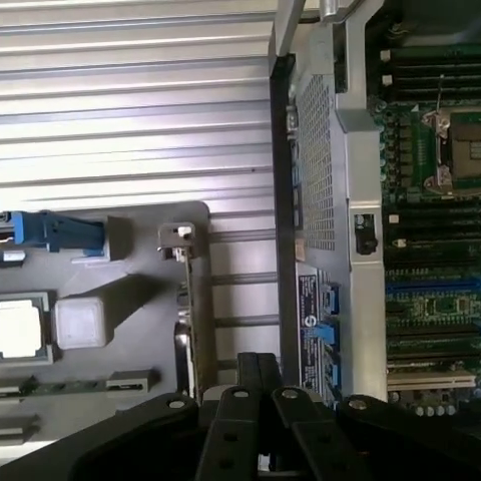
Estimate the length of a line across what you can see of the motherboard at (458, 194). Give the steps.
Physical size ≈ 31.8 cm
Edge pixels: (458, 47), (458, 416)
Apparent size = 416 − 47 = 369 px
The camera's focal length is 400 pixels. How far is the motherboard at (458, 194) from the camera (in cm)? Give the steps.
Distance from the camera = focal length × physical size ÷ apparent size = 400 × 31.8 ÷ 369 = 34.5 cm
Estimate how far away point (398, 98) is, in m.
0.335
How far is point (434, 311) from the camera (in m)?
0.342
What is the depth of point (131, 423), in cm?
9.2
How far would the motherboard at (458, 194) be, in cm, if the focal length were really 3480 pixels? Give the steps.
Distance from the camera = focal length × physical size ÷ apparent size = 3480 × 31.8 ÷ 369 = 299.9 cm
